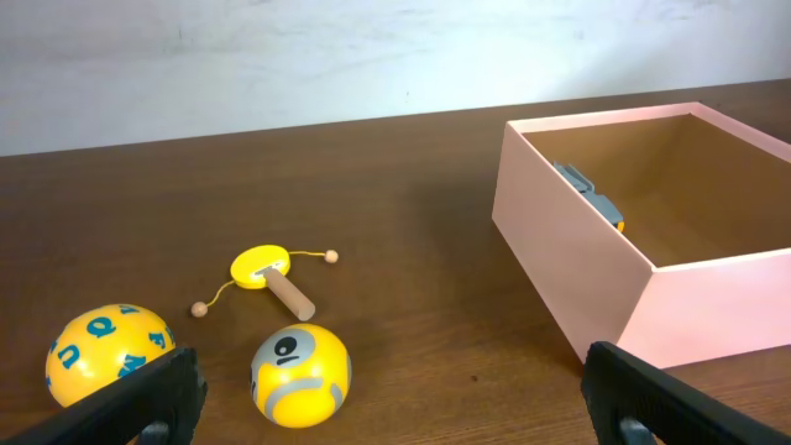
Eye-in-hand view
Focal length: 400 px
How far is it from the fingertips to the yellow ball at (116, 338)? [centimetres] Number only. 20.5
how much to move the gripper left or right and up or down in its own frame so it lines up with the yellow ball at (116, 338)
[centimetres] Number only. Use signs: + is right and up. [-15.7, -8.4]
